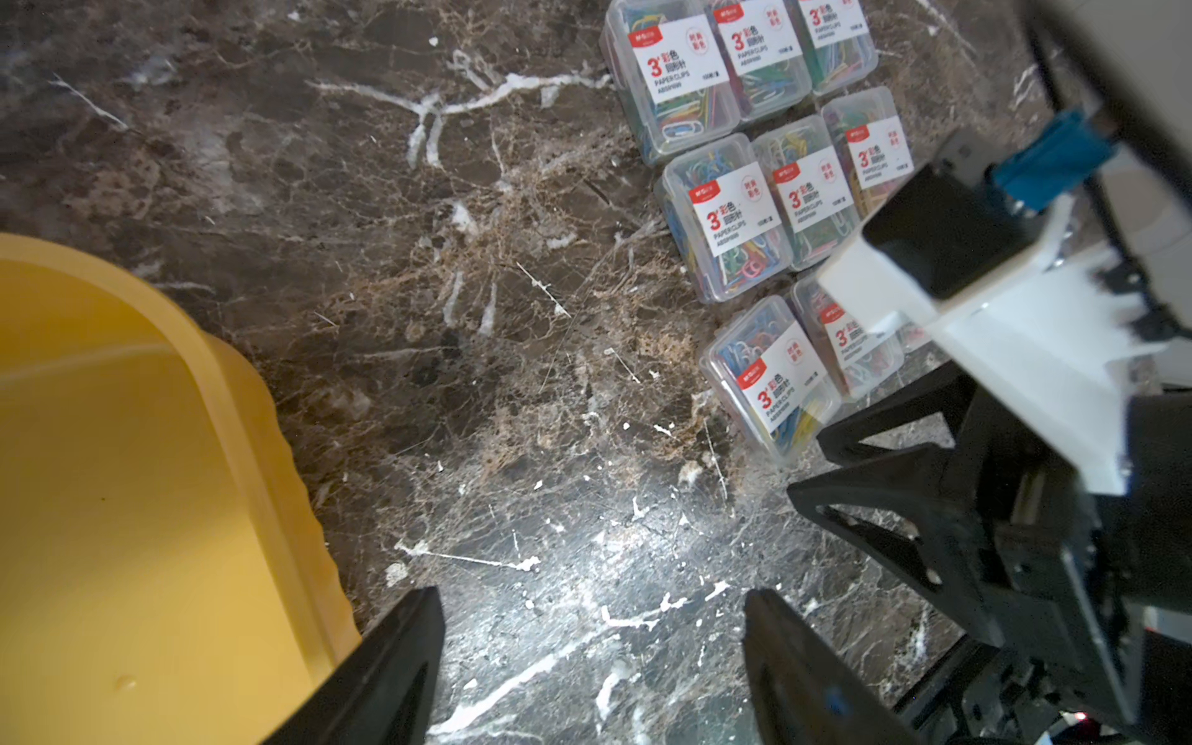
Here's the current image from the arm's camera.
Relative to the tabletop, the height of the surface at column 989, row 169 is 5 inches.
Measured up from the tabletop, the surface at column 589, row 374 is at 0 inches.
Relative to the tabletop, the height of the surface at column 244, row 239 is 0 inches.
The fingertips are 4 inches off the tabletop.
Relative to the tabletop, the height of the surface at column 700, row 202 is 1 inch.
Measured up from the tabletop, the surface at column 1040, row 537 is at 5 inches.
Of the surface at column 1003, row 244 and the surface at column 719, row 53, the surface at column 719, row 53 is lower.
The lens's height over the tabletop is 8 inches.
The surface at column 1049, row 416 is 5 inches above the tabletop.
